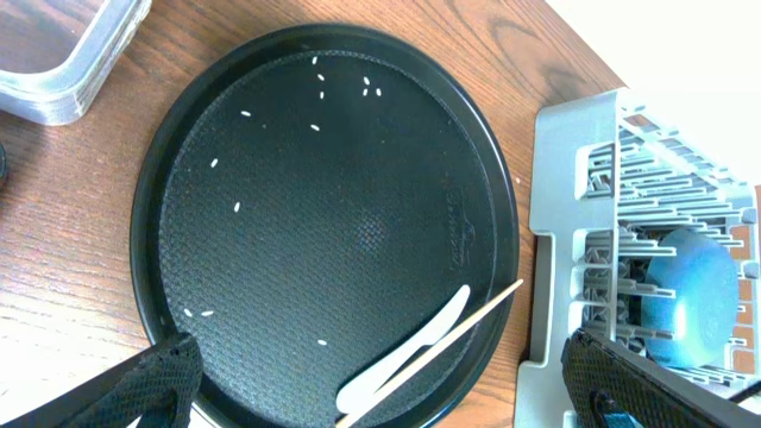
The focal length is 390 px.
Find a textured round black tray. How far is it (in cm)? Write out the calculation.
Pixel: (324, 209)
Edge pixels: (151, 340), (464, 92)
Size in pixels = √((464 - 151)² + (340 - 92)²) = 399 px
Real size ≈ 34.1 cm
Distance from the camera = focal length × real size / size in pixels = 390 × 34.1 / 399 = 33.3 cm
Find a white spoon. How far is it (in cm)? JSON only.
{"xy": [360, 388], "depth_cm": 32.3}
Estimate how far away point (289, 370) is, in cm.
29.6
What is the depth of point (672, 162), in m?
0.545
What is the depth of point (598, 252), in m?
0.414
